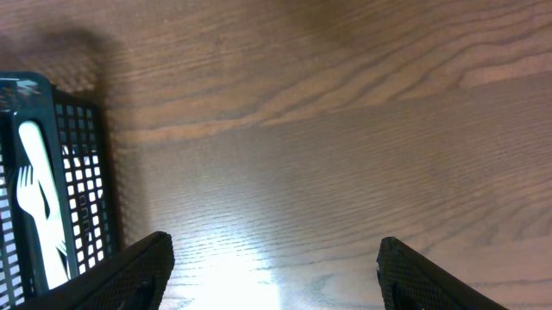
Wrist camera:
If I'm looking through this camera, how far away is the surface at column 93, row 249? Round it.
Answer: Around 0.27 m.
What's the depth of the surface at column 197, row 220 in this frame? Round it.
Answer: Around 0.32 m.
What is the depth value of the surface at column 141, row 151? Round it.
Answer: Around 0.32 m.
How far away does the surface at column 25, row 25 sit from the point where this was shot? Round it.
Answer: Around 0.31 m.
